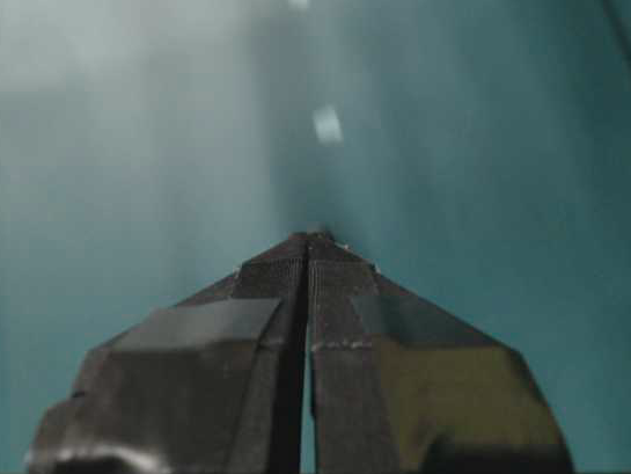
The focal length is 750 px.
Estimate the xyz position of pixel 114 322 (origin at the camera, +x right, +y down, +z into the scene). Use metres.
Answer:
(-0.099, 0.042, 0.371)

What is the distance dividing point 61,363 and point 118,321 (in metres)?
0.034

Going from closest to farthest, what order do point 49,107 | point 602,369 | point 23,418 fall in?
point 602,369 < point 23,418 < point 49,107

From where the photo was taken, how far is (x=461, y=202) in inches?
13.97

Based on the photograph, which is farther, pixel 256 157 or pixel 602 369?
pixel 256 157

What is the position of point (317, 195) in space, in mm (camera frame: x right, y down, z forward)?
(1, -21, 370)

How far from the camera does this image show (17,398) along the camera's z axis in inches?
14.51

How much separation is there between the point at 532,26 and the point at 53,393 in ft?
0.973

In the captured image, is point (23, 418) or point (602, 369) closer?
point (602, 369)

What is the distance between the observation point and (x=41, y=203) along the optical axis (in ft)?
1.310

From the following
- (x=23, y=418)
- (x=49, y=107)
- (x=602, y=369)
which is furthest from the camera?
(x=49, y=107)

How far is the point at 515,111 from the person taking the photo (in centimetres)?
36.3

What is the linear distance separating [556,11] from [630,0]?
0.035 m

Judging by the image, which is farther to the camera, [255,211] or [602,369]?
[255,211]

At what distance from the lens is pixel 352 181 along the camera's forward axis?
369 millimetres

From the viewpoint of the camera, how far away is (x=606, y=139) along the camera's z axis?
1.149ft

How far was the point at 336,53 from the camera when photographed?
392mm

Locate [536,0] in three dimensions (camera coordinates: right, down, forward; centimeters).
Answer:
(11.2, -11.9, 37.8)

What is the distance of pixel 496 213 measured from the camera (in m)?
0.350

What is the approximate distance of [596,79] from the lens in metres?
0.360

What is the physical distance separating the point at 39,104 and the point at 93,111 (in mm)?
34

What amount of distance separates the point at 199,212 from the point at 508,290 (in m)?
0.156

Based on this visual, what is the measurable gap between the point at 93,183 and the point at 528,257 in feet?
0.734
